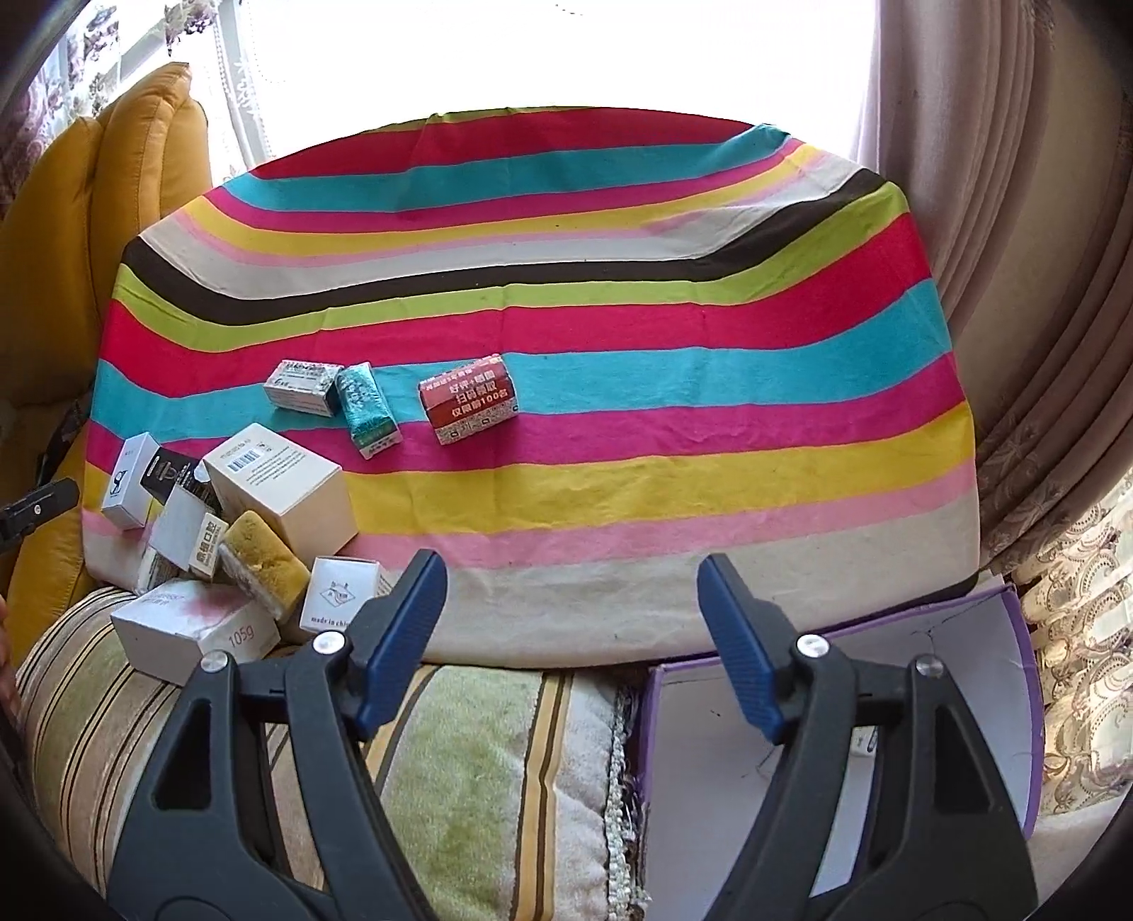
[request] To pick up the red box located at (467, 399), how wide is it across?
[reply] 0.055 metres
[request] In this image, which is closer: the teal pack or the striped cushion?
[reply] the striped cushion
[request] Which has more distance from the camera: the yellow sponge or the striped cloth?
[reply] the striped cloth
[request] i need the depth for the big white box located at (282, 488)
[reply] 0.194 metres
